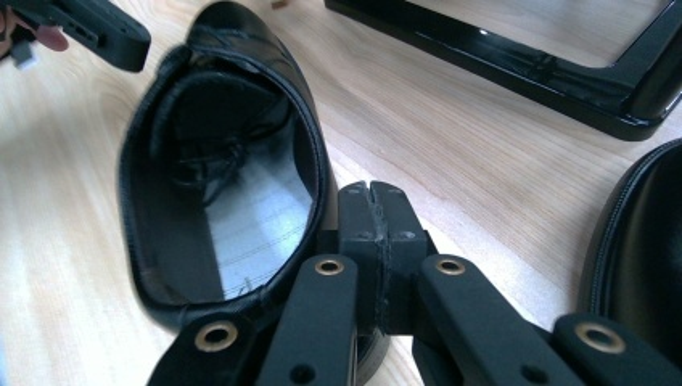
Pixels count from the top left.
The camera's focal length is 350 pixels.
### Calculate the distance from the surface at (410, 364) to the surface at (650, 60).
21.7 cm

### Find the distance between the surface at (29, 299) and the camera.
22.5 cm

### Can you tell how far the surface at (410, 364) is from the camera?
16.0 cm

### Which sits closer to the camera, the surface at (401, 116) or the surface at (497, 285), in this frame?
The surface at (497, 285)

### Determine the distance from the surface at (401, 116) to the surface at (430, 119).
1.9 cm

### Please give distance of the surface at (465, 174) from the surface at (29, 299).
28.6 cm

